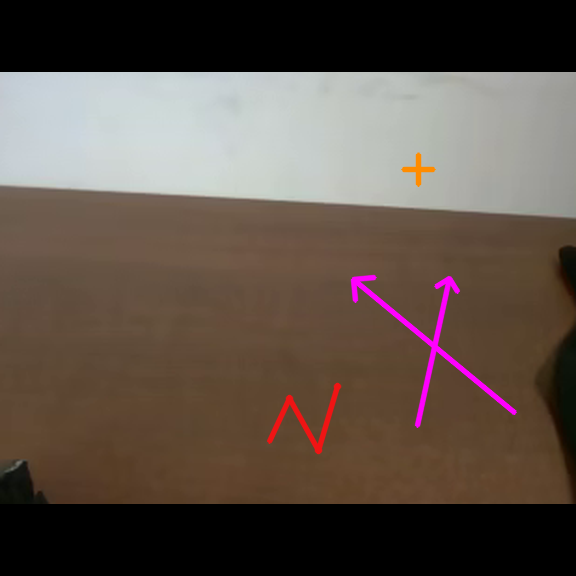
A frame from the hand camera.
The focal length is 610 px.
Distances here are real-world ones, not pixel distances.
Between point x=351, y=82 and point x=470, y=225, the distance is 0.183 metres.
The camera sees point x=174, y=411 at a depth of 0.360 metres.
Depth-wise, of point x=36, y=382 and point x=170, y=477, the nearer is point x=170, y=477.
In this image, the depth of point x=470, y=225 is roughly 0.595 metres.
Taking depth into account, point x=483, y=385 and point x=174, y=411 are 0.195 metres apart.
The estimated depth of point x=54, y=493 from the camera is 0.308 metres.
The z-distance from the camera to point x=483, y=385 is 0.387 metres.
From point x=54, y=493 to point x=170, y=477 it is 0.056 metres.
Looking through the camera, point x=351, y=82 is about 0.562 metres away.
